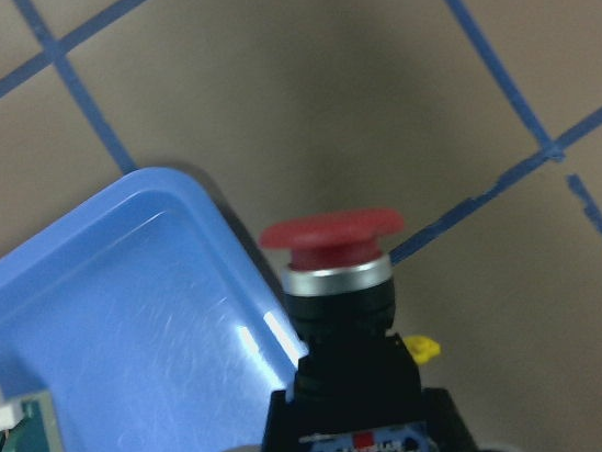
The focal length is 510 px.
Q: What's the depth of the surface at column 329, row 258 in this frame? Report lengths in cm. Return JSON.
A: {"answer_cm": 12.4}
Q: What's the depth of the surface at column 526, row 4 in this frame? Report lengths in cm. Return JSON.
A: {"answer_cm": 34.7}
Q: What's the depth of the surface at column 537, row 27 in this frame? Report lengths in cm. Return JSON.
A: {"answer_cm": 34.7}
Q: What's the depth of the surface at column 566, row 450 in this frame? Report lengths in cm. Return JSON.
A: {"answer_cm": 34.4}
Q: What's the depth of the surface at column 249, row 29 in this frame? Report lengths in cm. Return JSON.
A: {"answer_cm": 34.4}
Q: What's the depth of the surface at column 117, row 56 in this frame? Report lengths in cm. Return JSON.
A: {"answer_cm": 34.2}
